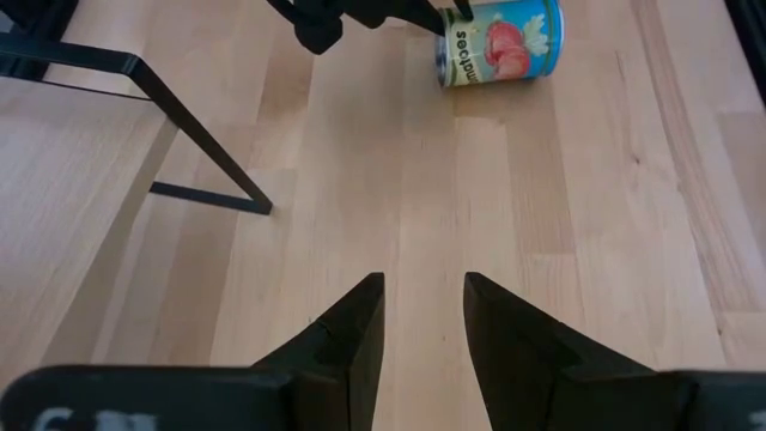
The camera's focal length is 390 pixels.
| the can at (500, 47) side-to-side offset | 8.4 cm right. |
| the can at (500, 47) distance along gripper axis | 25.4 cm. |
